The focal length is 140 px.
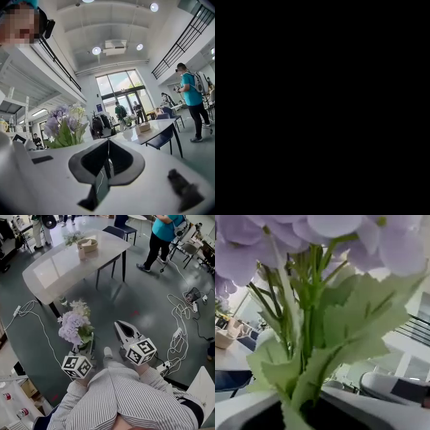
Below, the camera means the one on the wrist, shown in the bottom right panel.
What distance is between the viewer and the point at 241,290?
4620 millimetres

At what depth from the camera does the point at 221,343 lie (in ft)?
2.599

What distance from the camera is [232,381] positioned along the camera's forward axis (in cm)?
109.3

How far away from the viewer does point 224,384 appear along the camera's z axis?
3.176ft
